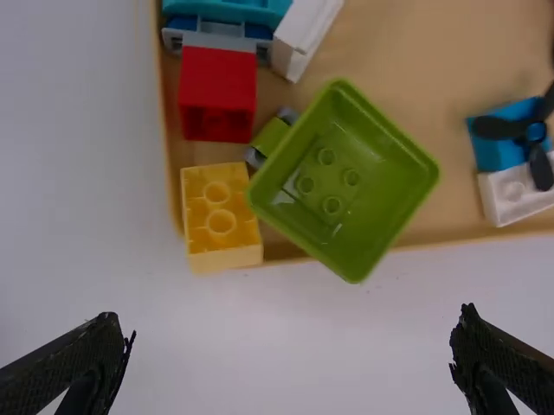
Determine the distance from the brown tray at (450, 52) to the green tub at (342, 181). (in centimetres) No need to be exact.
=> 10cm
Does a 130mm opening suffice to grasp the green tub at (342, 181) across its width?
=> Yes
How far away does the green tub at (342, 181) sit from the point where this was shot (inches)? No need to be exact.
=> 7in
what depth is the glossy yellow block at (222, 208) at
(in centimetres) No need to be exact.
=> 15cm
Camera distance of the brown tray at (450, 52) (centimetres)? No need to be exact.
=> 19cm
